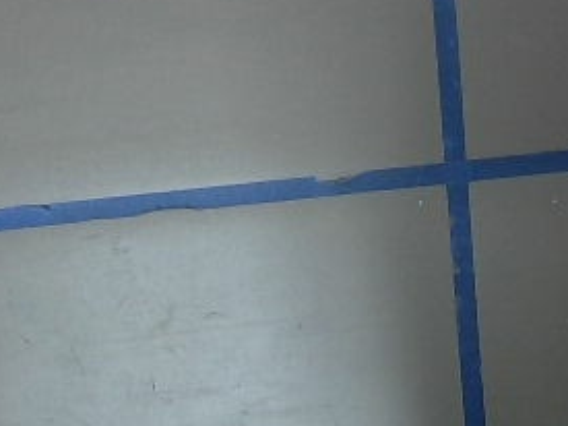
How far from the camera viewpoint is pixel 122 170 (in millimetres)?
446

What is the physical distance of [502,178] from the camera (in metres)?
0.435

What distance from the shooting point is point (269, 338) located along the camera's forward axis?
1.478ft

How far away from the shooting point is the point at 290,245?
445 mm

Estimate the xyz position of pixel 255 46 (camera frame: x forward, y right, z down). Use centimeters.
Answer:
(43.6, -1.2, -7.3)

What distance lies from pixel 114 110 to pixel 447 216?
0.515 feet

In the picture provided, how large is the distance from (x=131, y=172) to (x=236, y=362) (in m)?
0.100

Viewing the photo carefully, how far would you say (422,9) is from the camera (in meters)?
0.429

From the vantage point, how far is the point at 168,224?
448 millimetres

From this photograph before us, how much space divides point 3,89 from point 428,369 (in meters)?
0.231

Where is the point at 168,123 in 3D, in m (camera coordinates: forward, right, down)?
(0.442, -0.052, -0.040)

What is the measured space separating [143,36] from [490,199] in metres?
0.171

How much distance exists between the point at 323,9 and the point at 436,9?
50 mm

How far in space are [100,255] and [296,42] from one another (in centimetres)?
13.2

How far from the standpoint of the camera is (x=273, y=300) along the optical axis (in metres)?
0.448

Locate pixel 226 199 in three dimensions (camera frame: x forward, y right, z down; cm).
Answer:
(44.4, -2.6, -0.6)

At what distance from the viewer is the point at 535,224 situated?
436 mm

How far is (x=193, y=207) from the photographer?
0.445 metres
